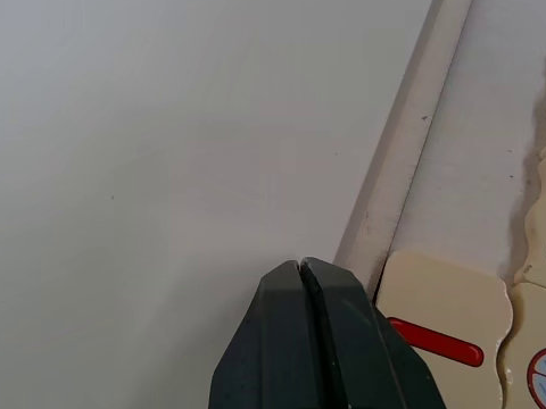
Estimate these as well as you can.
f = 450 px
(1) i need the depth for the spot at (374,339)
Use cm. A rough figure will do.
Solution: I'd say 7 cm.
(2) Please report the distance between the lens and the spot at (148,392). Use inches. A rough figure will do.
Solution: Maybe 4 in.
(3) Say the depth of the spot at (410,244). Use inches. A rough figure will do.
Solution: The camera is 4 in from the spot at (410,244).
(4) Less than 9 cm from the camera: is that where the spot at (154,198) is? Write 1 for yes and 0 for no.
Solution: 0
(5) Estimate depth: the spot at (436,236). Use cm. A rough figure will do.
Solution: 11 cm or so.
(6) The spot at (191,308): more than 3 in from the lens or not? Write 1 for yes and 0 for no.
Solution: 1
